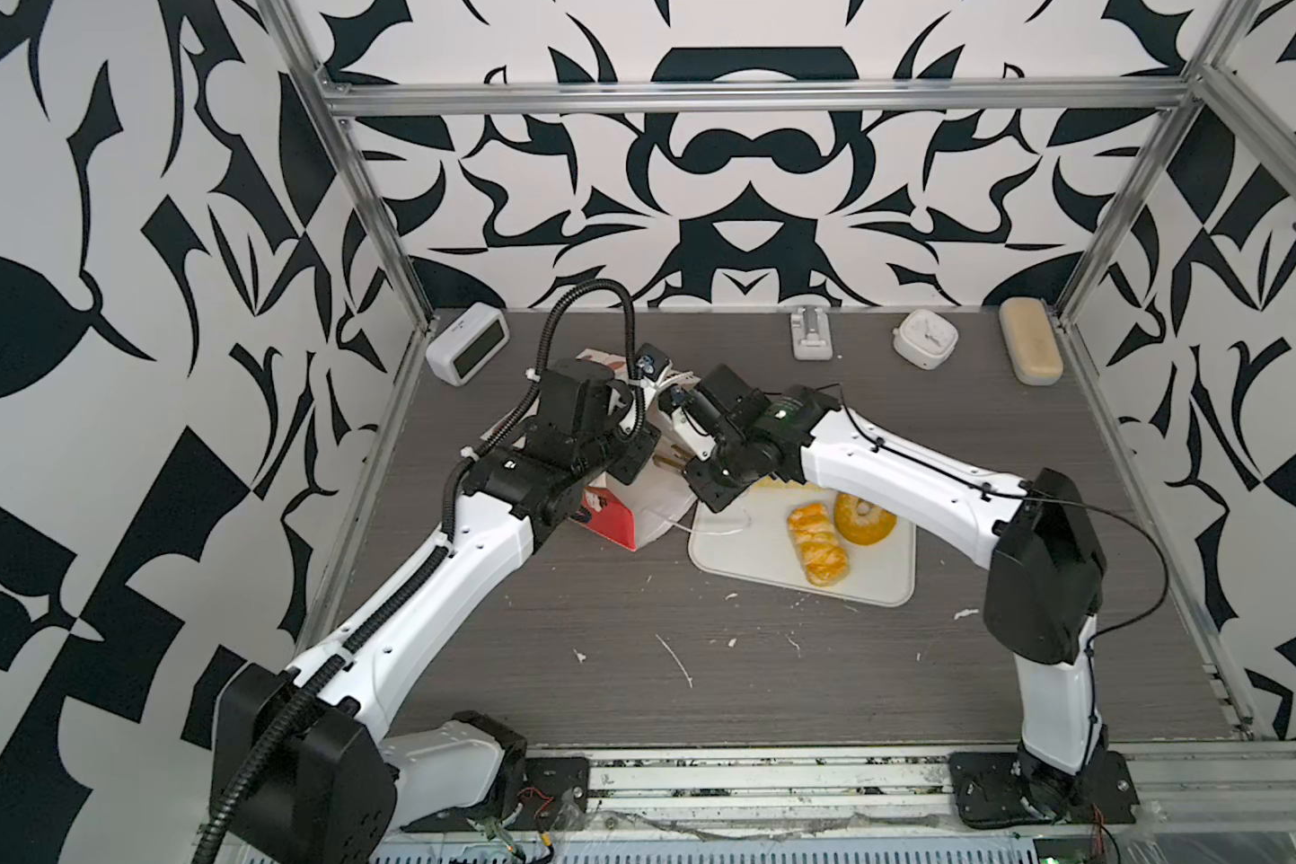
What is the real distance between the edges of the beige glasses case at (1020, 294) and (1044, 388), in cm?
18.7
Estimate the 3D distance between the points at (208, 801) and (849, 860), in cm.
59.1
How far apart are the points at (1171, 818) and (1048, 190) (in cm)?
85.6
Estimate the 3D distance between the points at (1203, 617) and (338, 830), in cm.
103.5
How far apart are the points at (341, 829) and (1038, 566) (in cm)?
48.2
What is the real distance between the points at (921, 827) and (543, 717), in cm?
44.1
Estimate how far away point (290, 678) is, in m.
0.41
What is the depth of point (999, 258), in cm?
118.4
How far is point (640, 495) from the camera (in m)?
0.93
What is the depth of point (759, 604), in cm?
89.2
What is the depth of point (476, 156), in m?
1.04
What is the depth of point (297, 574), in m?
0.91
